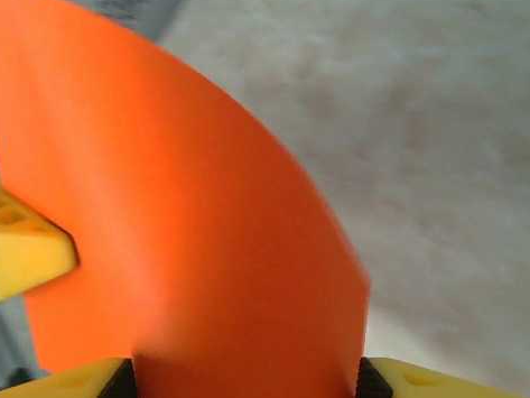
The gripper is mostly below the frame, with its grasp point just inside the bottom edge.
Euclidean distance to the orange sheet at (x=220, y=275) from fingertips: 1 inch
